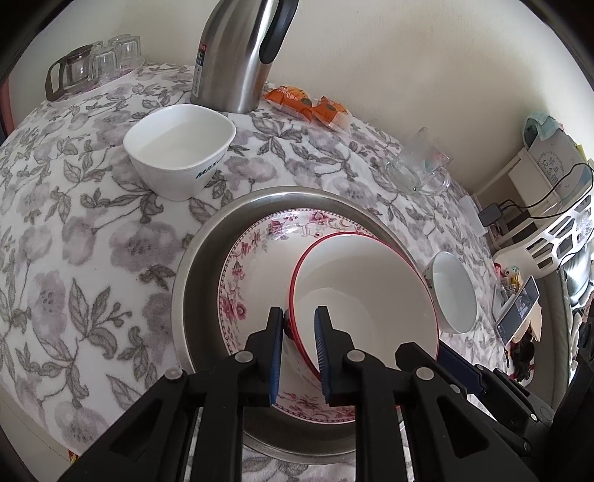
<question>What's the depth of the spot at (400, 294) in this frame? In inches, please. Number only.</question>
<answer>6.5</answer>
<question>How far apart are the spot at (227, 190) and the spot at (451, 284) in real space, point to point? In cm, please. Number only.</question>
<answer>32.9</answer>
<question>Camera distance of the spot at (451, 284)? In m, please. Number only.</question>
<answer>0.276</answer>
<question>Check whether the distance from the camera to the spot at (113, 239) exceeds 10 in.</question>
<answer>No.</answer>
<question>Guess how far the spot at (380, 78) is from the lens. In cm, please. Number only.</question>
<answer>39.2</answer>
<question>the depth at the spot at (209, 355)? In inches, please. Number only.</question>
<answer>4.6</answer>
